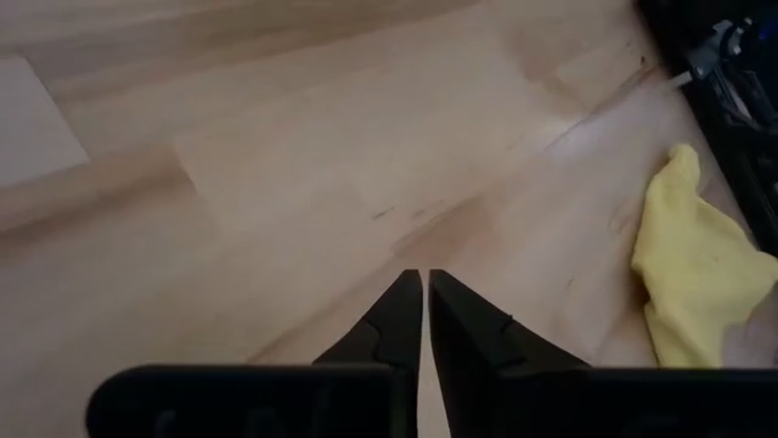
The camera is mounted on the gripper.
Prompt: Which way is the yellow towel at pixel (709, 275) from the gripper, left or right?
Response: right

Prompt: Along the approach direction, how far is the yellow towel at pixel (709, 275) past the fingertips, in inches?
Response: 6.9

